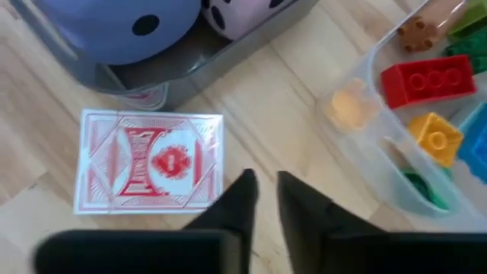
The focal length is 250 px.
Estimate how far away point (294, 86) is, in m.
0.203
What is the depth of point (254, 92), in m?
0.198
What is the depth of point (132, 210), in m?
0.155
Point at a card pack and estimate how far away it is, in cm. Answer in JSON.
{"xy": [148, 161], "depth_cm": 16.0}
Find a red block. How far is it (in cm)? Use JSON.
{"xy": [418, 82], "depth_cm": 19.2}
